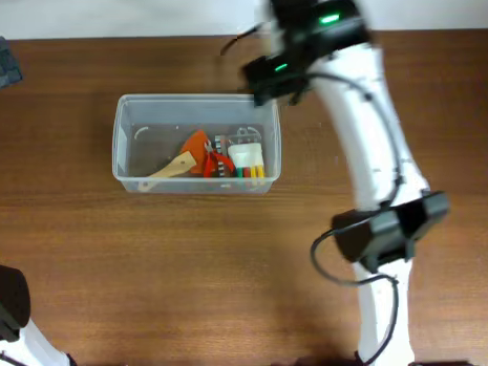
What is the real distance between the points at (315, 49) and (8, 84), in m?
0.425
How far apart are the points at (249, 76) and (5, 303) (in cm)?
45.8
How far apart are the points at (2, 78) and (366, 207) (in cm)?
51.6
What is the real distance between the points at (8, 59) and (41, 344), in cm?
40.0
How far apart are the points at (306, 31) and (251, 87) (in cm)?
19.9
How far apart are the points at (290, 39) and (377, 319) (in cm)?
37.4
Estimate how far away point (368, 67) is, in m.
0.518
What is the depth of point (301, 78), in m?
0.653
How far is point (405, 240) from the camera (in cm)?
57.4
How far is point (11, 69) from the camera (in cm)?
69.6
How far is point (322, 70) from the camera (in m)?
0.545
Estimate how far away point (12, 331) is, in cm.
49.6
